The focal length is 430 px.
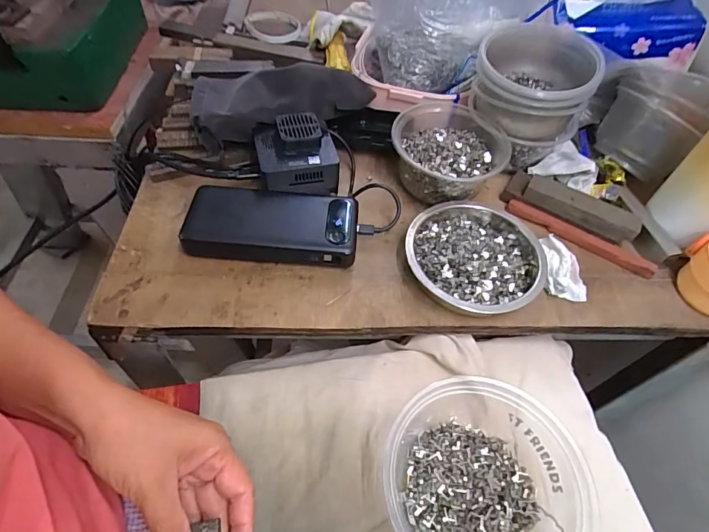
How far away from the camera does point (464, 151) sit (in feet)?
1.39

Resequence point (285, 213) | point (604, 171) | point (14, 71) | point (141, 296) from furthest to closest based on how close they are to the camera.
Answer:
point (14, 71)
point (604, 171)
point (285, 213)
point (141, 296)

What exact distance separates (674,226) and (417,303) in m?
0.26

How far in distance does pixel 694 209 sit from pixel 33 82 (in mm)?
742

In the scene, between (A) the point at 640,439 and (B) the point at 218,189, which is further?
(A) the point at 640,439

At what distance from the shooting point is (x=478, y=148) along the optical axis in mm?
441

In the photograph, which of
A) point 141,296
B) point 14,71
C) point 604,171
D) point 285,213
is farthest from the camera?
point 14,71

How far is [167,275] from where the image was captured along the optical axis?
1.240ft

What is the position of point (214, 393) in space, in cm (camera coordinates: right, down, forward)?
(-11.6, 10.6, 35.5)

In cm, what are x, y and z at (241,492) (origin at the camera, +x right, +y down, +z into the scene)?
(-7.4, 14.7, 27.9)

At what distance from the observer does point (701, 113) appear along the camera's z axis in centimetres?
40.7

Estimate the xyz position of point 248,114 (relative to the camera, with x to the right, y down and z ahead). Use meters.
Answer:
(-0.107, -0.154, 0.433)

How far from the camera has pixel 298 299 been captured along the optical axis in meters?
0.38

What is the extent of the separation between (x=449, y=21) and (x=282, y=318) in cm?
37.4

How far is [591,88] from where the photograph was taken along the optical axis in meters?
0.39

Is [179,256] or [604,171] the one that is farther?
[604,171]

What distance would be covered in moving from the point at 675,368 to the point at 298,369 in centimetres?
39.4

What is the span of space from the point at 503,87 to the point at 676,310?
25.9 centimetres

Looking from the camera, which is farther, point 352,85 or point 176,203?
point 352,85

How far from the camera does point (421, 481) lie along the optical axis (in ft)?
1.02

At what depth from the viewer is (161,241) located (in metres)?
0.40

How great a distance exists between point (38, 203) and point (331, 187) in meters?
1.07

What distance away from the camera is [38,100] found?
1.800 ft
